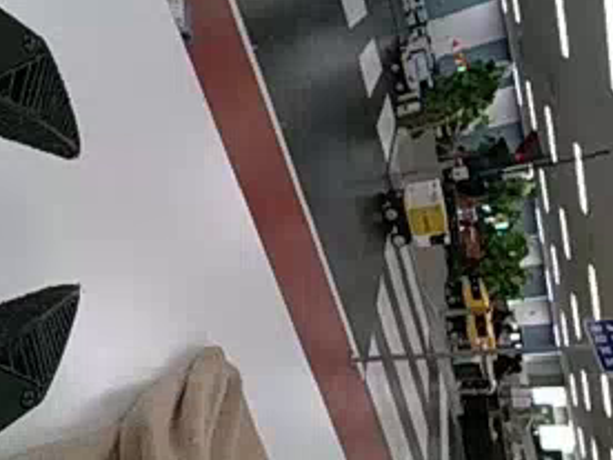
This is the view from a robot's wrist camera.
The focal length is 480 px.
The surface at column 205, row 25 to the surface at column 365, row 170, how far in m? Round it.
3.3 metres
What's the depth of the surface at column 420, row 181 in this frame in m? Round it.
6.0 metres
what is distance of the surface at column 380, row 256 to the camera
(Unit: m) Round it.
5.3 metres
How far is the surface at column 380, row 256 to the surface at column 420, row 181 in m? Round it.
1.3 metres
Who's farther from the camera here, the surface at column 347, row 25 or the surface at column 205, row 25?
The surface at column 347, row 25
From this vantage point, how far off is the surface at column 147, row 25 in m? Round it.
0.5 metres
